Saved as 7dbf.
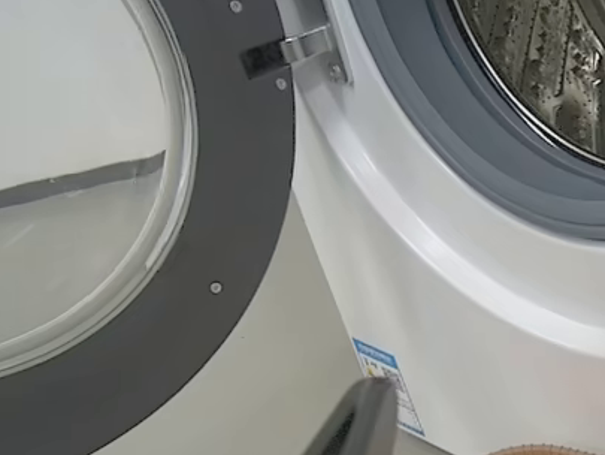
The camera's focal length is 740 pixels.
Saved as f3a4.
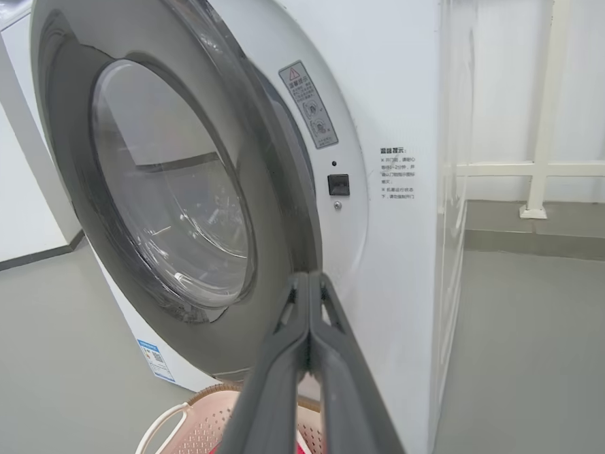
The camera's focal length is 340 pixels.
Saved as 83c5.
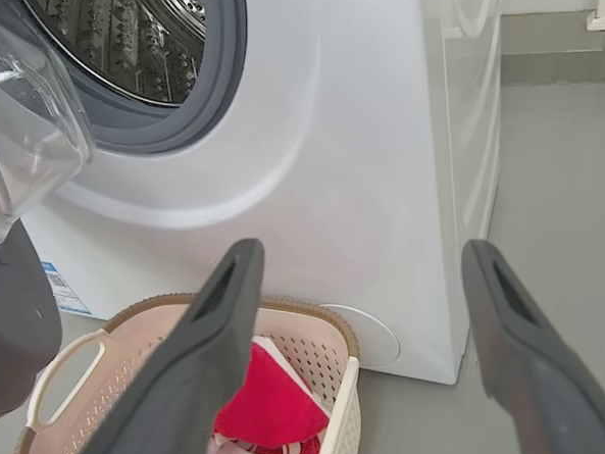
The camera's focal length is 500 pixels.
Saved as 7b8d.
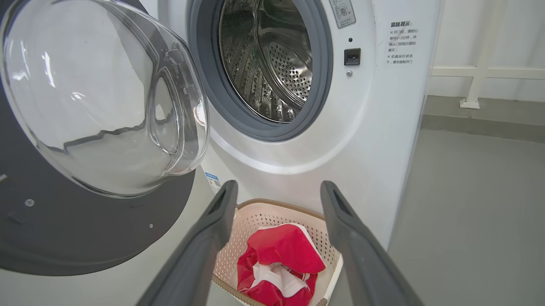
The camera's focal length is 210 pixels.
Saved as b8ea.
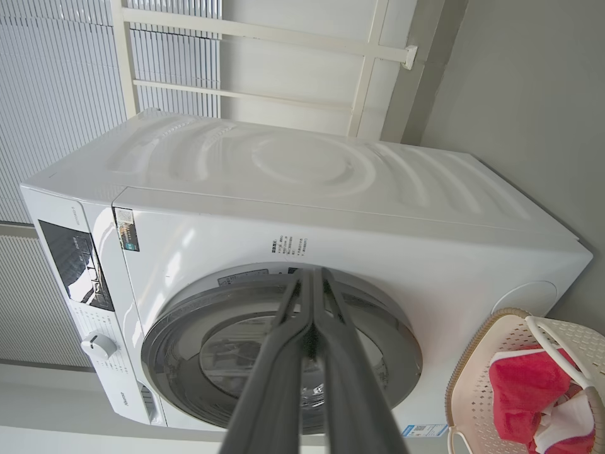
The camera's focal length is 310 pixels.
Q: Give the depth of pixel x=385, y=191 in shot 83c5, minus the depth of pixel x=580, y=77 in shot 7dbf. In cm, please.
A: -16.8 cm
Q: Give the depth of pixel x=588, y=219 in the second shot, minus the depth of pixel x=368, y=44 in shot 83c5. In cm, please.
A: 66.0 cm
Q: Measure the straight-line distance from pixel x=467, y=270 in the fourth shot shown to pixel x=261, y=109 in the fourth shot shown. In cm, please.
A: 59.1 cm
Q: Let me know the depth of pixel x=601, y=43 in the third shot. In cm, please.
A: 88.7 cm
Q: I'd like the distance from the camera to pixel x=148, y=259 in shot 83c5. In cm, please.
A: 58.4 cm
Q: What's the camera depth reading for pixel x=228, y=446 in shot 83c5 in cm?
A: 44.1 cm
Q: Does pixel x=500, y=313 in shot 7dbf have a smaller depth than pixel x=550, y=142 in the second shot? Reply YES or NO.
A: YES
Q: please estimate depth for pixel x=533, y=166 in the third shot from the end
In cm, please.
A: 77.2 cm
